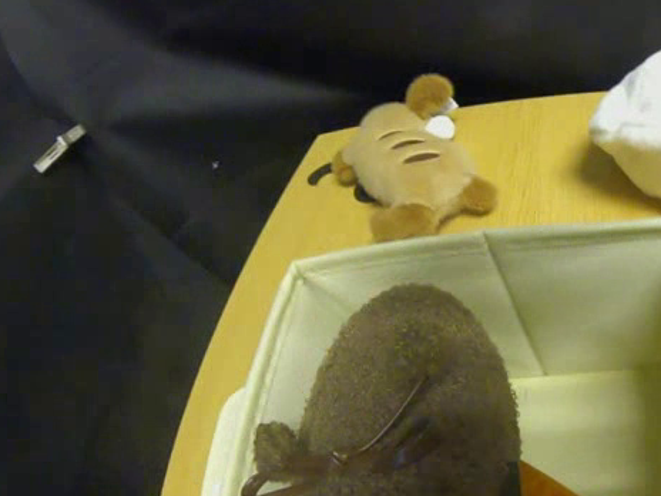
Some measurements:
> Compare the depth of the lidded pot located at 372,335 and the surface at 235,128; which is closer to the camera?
Not in this picture
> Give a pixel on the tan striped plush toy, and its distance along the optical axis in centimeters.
410,160, 41.9 centimeters
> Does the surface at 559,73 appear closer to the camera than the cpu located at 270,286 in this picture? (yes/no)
No cpu in view
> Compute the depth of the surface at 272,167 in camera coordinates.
About 82.7 centimeters
